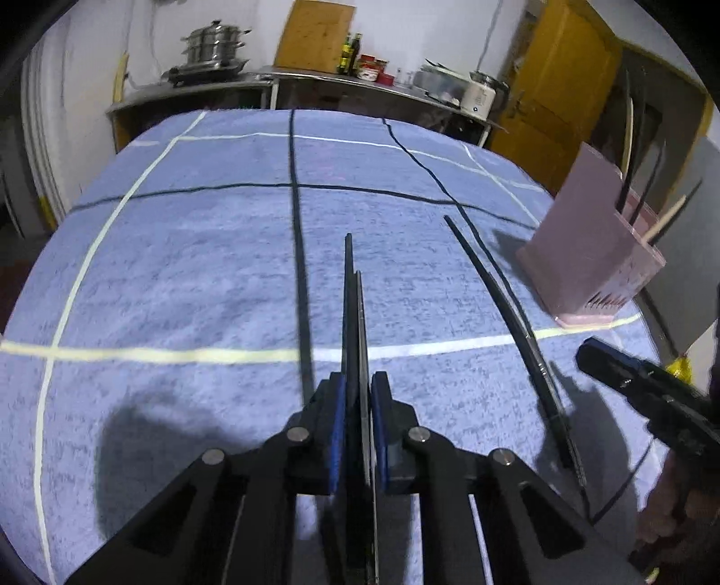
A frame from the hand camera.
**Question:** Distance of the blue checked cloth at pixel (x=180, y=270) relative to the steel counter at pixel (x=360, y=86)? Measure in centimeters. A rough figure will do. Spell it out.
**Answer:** One hundred eleven centimetres

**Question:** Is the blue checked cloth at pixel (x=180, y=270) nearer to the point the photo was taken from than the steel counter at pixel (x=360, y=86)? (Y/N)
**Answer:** Y

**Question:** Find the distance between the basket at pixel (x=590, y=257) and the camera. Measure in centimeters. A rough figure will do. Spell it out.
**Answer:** Sixteen centimetres

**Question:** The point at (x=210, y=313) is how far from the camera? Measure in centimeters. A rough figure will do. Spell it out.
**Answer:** Thirteen centimetres

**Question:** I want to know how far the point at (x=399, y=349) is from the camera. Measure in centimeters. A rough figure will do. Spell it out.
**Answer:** Fifteen centimetres

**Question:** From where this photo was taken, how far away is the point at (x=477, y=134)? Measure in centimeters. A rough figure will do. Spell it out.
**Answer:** One hundred thirteen centimetres

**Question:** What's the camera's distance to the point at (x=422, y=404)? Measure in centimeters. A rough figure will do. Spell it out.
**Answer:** Thirteen centimetres

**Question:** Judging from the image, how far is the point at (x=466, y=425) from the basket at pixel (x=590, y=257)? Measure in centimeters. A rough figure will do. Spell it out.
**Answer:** Seventeen centimetres

